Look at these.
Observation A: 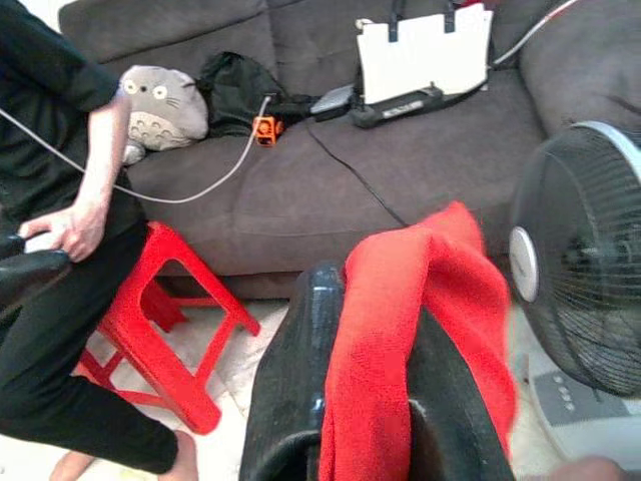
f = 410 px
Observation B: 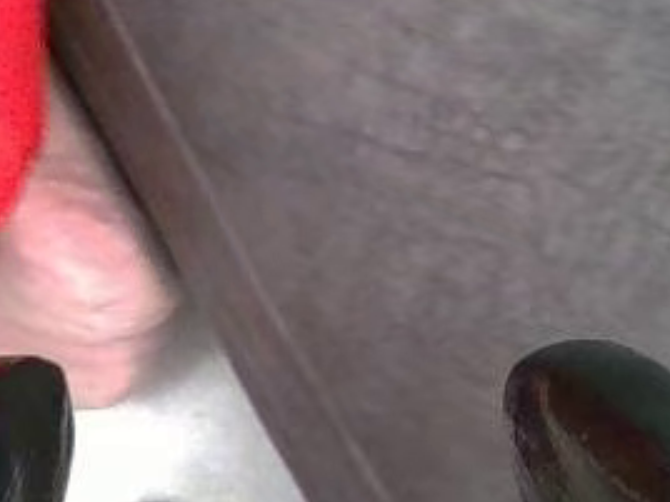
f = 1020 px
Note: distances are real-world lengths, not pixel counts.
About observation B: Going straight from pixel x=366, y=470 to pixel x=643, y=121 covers 4.0 inches.
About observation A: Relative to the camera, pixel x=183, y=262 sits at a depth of 38.1 inches.
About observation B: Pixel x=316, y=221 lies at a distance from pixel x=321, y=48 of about 1.6 inches.
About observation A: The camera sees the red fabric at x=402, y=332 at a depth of 2.4 inches.
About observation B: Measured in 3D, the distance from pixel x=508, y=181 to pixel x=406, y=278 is 1.2 inches.
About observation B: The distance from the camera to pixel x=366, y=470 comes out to 9.8 inches.
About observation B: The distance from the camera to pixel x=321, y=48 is 9.0 inches.
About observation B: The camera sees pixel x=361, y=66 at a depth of 9.0 inches.
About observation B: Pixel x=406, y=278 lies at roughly 9.2 inches from the camera.
